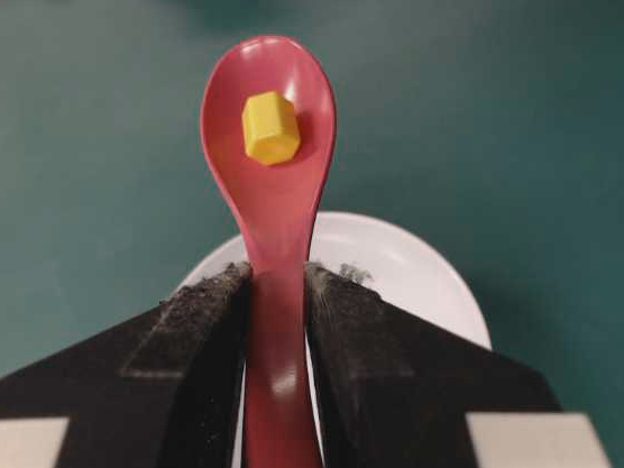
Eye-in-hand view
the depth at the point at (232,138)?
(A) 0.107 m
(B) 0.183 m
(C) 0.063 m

(B) 0.183 m

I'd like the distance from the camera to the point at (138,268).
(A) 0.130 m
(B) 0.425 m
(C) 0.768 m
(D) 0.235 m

(B) 0.425 m

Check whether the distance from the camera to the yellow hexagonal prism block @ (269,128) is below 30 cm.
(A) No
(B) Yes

(B) Yes

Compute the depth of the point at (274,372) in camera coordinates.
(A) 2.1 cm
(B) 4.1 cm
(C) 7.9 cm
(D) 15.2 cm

(D) 15.2 cm

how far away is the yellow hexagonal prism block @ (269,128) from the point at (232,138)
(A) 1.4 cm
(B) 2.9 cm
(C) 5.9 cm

(A) 1.4 cm

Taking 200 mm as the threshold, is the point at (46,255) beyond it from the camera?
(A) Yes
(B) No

(A) Yes

